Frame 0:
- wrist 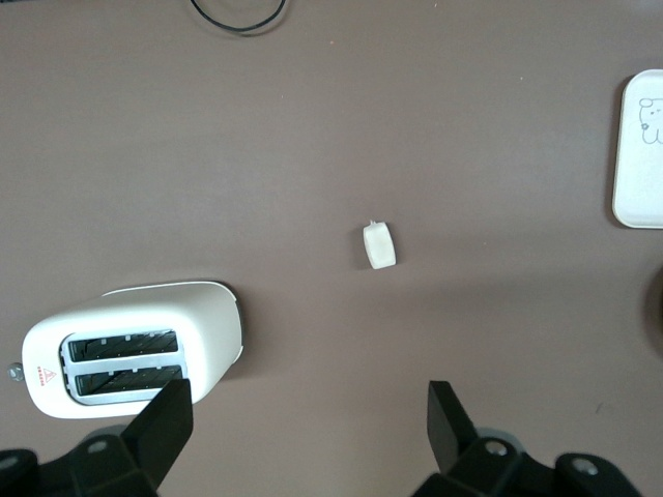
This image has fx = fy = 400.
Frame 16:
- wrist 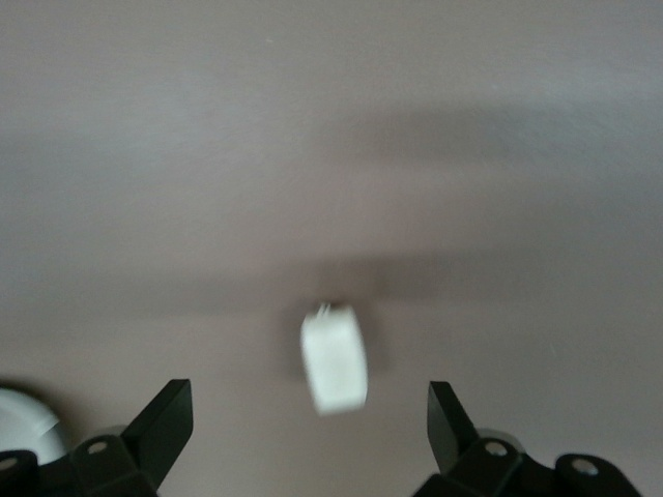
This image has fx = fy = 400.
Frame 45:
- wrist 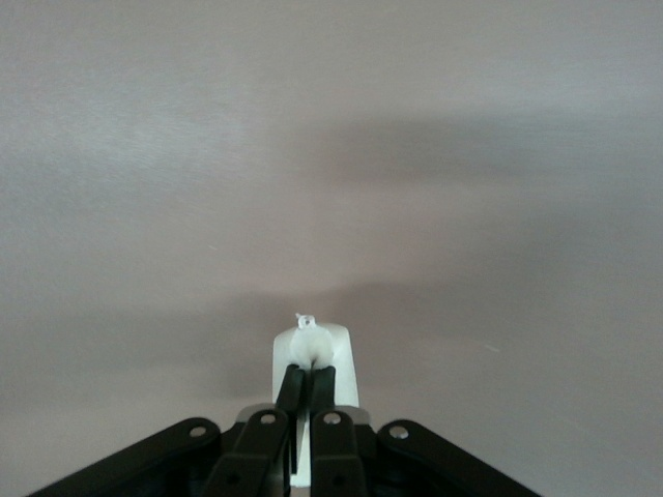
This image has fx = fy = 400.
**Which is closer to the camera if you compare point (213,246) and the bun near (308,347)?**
the bun near (308,347)

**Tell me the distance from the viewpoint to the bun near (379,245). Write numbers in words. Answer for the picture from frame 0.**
fifty-seven centimetres

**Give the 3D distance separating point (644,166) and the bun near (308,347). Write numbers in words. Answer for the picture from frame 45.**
twenty centimetres

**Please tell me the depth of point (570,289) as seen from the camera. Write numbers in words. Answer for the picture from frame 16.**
twenty-eight centimetres

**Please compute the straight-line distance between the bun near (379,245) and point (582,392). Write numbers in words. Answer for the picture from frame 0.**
forty centimetres

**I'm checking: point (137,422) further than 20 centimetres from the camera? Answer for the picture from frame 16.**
no

